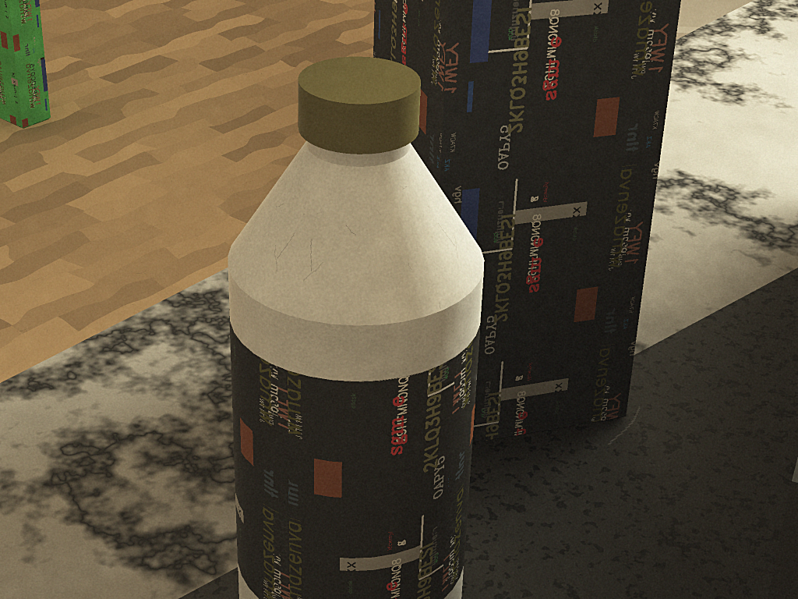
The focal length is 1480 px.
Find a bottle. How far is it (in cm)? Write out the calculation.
Location: (354, 356)
Opposite edges: (230, 327), (479, 327)
Size in pixels = 479 − 230 = 249 px
Actual size ≈ 6.5 cm
Distance from the camera = focal length × actual size ÷ size in pixels = 1480 × 6.5 ÷ 249 = 38.6 cm
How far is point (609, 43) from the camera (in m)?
0.447
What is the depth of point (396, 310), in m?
0.361
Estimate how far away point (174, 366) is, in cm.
54.7
